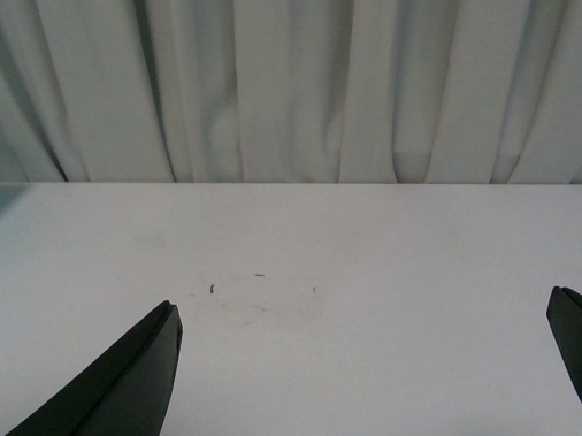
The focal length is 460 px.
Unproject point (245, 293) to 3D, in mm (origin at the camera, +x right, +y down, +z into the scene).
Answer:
(-47, 79, 484)

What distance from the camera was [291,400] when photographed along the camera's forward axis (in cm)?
37.8

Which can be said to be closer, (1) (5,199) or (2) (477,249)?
(2) (477,249)

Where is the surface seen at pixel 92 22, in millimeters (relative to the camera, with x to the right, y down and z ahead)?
(-227, -224, 522)

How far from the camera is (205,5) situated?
517 millimetres

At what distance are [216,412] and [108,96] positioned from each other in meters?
0.41

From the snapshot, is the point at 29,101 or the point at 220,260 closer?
the point at 220,260

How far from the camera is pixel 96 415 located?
7.0cm

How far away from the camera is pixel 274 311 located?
1.515ft

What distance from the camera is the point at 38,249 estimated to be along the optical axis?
564mm

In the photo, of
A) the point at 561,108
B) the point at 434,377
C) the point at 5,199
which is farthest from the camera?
the point at 5,199

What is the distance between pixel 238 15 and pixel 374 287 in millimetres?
335

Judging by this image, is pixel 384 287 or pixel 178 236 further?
pixel 178 236

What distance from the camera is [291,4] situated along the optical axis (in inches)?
19.80

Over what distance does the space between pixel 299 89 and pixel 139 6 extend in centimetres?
21.3

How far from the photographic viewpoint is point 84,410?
0.228ft

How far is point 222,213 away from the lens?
62.6 cm

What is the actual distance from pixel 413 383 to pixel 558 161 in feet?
1.31

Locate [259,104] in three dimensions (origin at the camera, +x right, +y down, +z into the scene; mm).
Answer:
(-39, -143, 571)

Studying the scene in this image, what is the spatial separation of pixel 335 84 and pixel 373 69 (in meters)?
0.06

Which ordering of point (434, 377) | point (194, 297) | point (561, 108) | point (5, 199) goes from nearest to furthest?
point (434, 377) → point (194, 297) → point (561, 108) → point (5, 199)

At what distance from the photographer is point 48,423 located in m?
0.07

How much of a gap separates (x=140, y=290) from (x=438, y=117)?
1.391 feet
